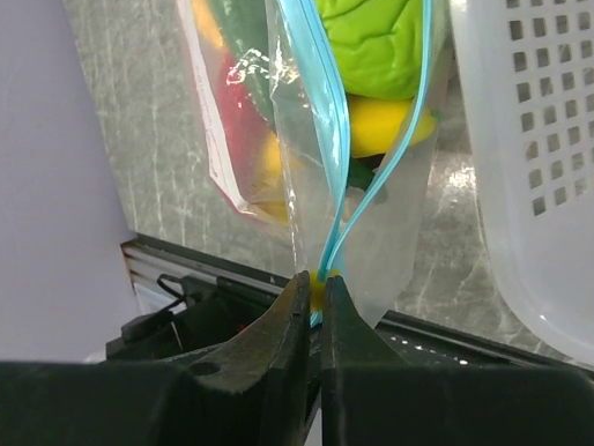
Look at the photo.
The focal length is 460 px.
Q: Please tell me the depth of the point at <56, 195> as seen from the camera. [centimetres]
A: 69 centimetres
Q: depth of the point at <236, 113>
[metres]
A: 0.19 metres
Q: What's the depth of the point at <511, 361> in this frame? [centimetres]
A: 29 centimetres
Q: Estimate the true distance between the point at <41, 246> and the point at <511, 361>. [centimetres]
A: 65 centimetres
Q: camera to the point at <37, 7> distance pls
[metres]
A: 0.65 metres
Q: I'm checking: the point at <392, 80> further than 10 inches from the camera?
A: No
